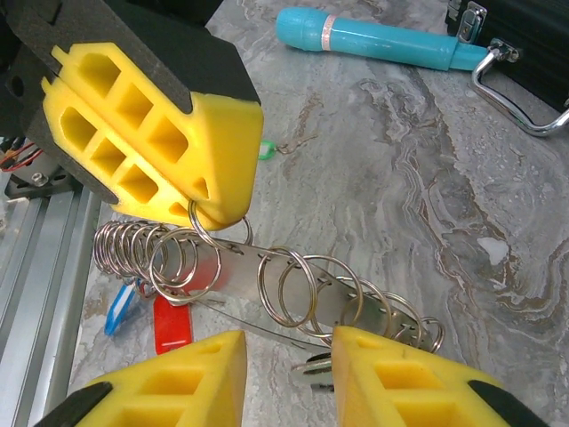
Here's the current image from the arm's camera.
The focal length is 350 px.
A person stands across from the camera looking straight at it. To that person, is the blue key at pixel (x=119, y=309) on the left or right side of the metal handle at pixel (x=520, y=102)?
right
If the gripper drifted off the metal handle at pixel (x=520, y=102) and ended up over the red key at pixel (x=171, y=322), which way did it drift, right or left?
left
Suppose a haze effect is added that grows stronger toward the bottom of the picture; which of the metal handle at pixel (x=520, y=102) or the red key at pixel (x=171, y=322) looks hazier?
the red key
With the gripper at the image centre, which of its sides is more likely to bump the blue key at pixel (x=119, y=309), left or right?
left
